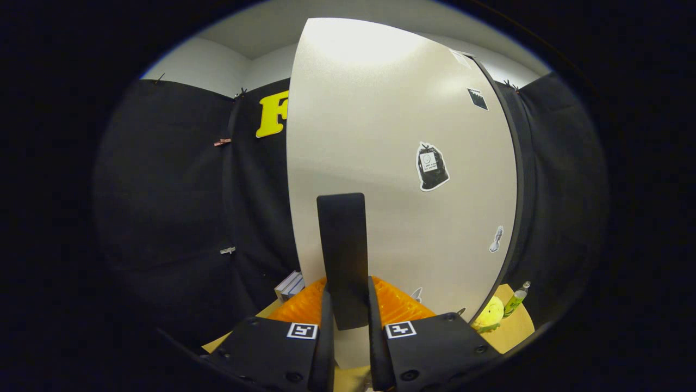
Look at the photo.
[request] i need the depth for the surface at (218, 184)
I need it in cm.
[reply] About 74 cm
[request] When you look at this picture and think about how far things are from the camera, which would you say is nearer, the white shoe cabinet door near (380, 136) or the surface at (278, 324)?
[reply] The surface at (278, 324)
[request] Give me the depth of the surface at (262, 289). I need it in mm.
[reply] About 827 mm
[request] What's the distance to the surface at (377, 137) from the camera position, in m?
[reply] About 0.13 m
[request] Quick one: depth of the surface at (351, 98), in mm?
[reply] About 127 mm
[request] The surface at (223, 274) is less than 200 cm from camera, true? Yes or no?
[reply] Yes
